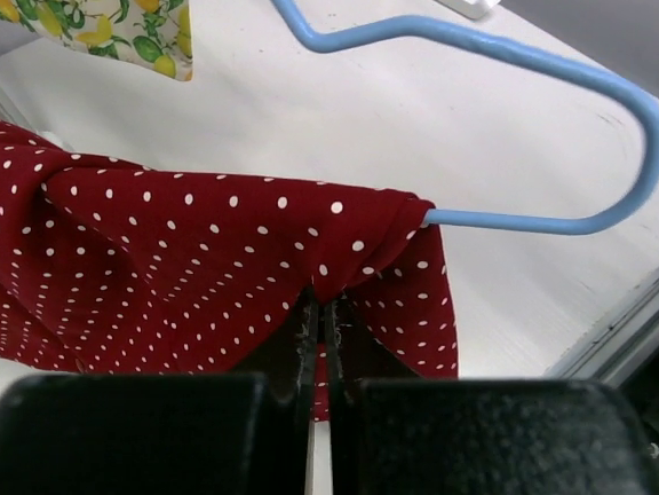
How far does the camera sit from pixel (626, 367)? Give it in mm. Just the number. 352
closest to cam between pixel (57, 195) and pixel (306, 188)? pixel (306, 188)
In this image, is pixel (526, 241) over 200 mm away from the camera? (Y/N) Y
How far does the camera sit from pixel (98, 96)? Give it in mm. Just the number. 526
Estimate the distance that separates pixel (66, 212) and pixel (98, 96). Give it in mm. Just the number. 429
What depth does the camera see pixel (66, 212) at? Give it in mm. Just the number. 172
At what distance from the camera does pixel (403, 180) appear? Give it in mm. Just the number. 444
